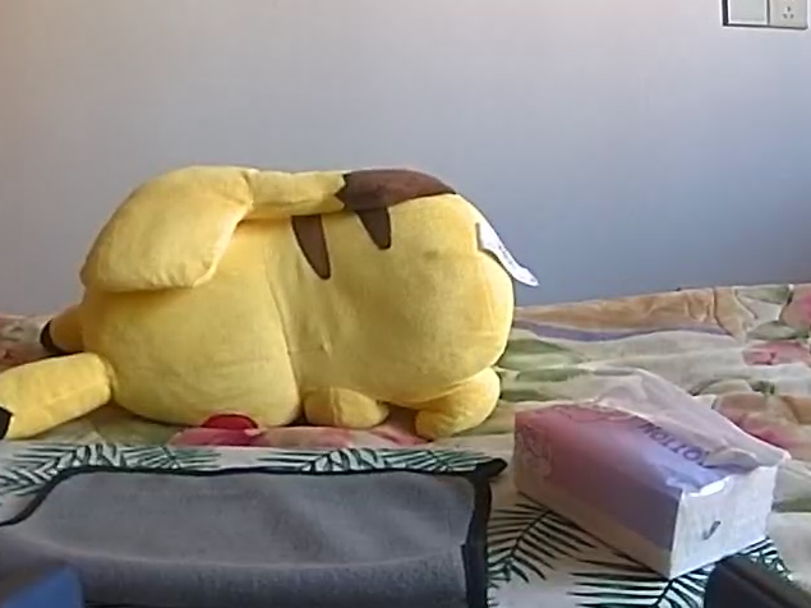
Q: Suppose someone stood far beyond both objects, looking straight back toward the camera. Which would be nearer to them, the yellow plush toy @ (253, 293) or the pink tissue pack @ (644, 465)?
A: the yellow plush toy
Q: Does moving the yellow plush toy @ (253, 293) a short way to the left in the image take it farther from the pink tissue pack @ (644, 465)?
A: yes
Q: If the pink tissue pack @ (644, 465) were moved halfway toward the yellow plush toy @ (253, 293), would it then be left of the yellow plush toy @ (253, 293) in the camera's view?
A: no
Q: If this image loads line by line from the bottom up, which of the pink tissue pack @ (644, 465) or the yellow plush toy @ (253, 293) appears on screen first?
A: the pink tissue pack
